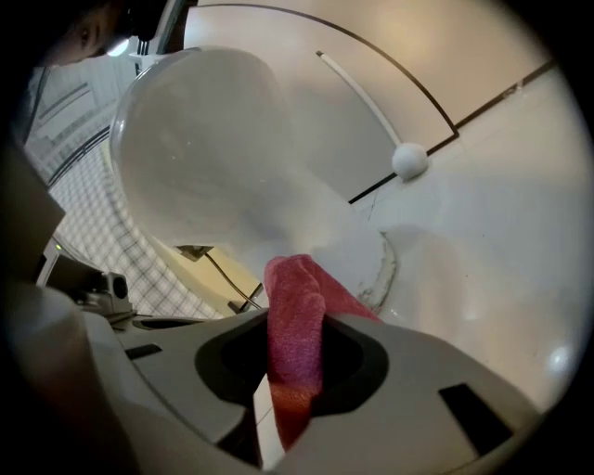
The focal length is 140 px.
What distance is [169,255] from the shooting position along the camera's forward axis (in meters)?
0.527

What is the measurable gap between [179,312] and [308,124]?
0.957m

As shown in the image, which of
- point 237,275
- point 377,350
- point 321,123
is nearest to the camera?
point 377,350

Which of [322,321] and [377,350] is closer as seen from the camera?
[377,350]

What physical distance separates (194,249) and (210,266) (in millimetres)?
166

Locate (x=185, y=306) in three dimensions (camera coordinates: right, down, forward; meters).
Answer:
(-0.510, 0.327, 0.492)

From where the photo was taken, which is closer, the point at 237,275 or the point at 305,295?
the point at 305,295

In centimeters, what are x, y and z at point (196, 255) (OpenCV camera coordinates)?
(-40.6, 8.4, 48.7)

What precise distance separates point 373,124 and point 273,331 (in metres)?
0.508

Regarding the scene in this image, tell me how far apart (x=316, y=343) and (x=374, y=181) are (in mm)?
492

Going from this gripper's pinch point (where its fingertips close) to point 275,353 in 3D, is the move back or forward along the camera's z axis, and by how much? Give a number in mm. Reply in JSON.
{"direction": "back", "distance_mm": 36}

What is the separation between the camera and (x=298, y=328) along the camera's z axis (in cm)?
7.9

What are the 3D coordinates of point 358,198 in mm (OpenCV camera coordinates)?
(230, -138, 493)

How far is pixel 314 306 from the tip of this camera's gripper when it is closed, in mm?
26

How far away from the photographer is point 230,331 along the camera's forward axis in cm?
6.0

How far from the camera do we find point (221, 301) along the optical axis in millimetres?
587

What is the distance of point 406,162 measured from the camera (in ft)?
0.881

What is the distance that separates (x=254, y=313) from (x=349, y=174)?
51.5 centimetres

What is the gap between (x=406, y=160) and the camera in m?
0.267

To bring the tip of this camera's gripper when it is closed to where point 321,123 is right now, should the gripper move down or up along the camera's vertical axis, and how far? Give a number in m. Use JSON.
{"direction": "up", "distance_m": 0.443}

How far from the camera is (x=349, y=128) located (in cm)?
36.7

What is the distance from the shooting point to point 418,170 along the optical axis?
25.4 cm

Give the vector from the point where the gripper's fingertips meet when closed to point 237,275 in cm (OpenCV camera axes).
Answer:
(-30.1, 15.3, 55.8)

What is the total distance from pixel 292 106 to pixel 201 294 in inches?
35.25

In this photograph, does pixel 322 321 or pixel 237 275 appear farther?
pixel 237 275

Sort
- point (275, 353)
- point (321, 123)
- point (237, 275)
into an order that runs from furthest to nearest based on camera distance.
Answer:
point (237, 275) → point (321, 123) → point (275, 353)

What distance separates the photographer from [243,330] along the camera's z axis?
6.5 cm
